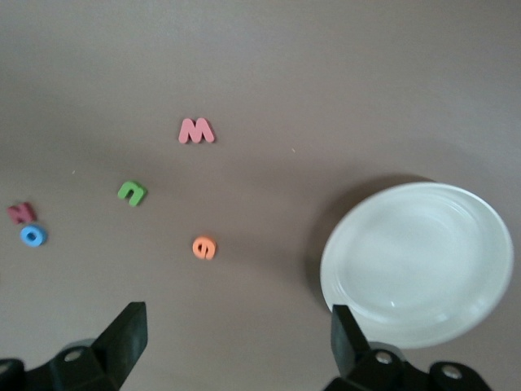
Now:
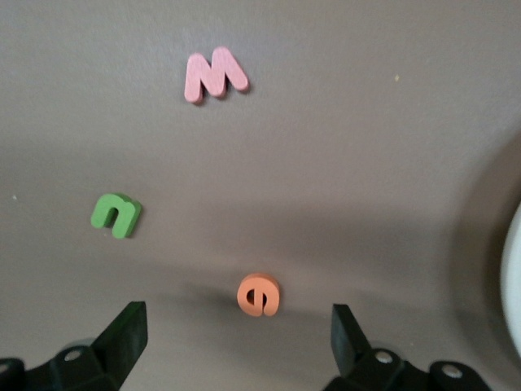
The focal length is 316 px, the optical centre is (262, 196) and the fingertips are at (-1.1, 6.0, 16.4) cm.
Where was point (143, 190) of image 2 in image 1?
[149, 182]
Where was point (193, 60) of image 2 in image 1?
[186, 121]
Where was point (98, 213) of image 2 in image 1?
[122, 190]
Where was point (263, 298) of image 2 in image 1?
[206, 249]
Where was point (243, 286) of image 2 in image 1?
[197, 241]
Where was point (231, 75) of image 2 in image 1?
[205, 133]
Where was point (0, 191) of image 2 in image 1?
[65, 167]
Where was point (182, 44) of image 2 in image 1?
[181, 109]
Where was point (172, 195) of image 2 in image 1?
[165, 188]
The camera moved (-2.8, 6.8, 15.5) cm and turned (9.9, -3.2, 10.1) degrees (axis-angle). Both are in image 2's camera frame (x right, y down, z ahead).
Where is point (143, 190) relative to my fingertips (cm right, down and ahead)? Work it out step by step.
In image 1: (149, 182)
Lens distortion: small
Corrected for the turn = (149, 182) rotated by (-9.9, 3.2, -10.1) degrees = (171, 255)
Shift in y = 255 - 190 = 65 px
Pixels from centre = 255 - 196 = 59 px
Depth = (focal length * move down - pixels from centre * move ahead) / shift = (316 * 6.8 - 59 * 15.5) / 65 = (2148.8 - 914.5) / 65 = 1234.3 / 65 = 19.0 cm
Right of the camera = (x - centre x) * depth / focal length = (143 - 262) * 19.0 / 316 = -7.2 cm
Down from the camera = (y - centre y) * depth / focal length = (190 - 196) * 19.0 / 316 = -0.4 cm
Offset = (right, down, depth) - fingertips = (-7.2, -0.4, 19.0) - (-1.1, 6.0, 16.4) = (-6.1, -6.4, 2.6) cm
If I closed now, would that point be between the fingertips? no
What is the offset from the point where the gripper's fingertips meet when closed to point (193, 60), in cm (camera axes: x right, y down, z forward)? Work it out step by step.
In image 1: (186, 121)
Lens distortion: small
Corrected for the turn = (186, 121) rotated by (-9.9, 3.2, -10.1) degrees = (199, 190)
Shift in y = 190 - 60 = 130 px
Pixels from centre = 190 - 196 = -6 px
Depth = (focal length * move down - pixels from centre * move ahead) / shift = (316 * 6.8 - (-6) * 15.5) / 130 = (2148.8 - (-93)) / 130 = 2241.8 / 130 = 17.2 cm
Right of the camera = (x - centre x) * depth / focal length = (193 - 262) * 17.2 / 316 = -3.8 cm
Down from the camera = (y - centre y) * depth / focal length = (60 - 196) * 17.2 / 316 = -7.4 cm
Offset = (right, down, depth) - fingertips = (-3.8, -7.4, 17.2) - (-1.1, 6.0, 16.4) = (-2.7, -13.4, 0.8) cm
If I closed now, would that point be between the fingertips? no
